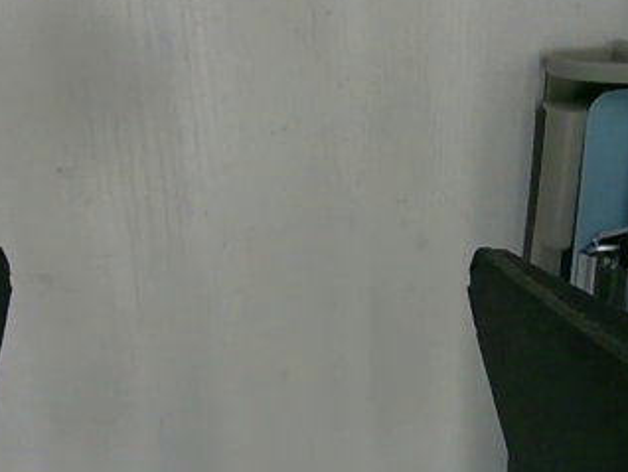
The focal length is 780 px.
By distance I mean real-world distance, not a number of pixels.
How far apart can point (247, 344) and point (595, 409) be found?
0.21 meters

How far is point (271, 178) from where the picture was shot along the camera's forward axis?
288mm

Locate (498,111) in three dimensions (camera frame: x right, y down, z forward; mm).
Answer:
(74, -51, 318)

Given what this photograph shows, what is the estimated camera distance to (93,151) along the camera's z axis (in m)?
0.26

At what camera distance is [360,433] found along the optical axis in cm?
34.7

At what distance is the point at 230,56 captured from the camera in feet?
0.87

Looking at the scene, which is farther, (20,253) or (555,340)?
(20,253)

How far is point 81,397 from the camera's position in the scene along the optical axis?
0.29 m

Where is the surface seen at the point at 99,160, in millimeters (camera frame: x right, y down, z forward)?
(-73, -26, 260)

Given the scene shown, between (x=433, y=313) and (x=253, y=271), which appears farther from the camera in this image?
(x=433, y=313)

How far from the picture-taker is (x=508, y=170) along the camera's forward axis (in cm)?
33.0

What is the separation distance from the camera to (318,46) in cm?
27.7

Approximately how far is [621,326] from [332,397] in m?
0.24

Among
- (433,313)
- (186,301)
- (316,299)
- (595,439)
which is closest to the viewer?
(595,439)

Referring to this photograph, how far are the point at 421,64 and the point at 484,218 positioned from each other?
7.5 cm

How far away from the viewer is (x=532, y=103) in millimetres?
323

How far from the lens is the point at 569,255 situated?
33.5 cm

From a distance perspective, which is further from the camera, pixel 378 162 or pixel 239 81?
pixel 378 162

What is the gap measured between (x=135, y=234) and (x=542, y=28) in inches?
7.09

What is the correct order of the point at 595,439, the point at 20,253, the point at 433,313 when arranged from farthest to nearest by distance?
the point at 433,313
the point at 20,253
the point at 595,439

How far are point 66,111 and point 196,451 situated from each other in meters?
0.15

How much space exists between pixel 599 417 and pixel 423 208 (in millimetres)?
219

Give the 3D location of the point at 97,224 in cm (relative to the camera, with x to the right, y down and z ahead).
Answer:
(-7.6, -0.4, 26.8)
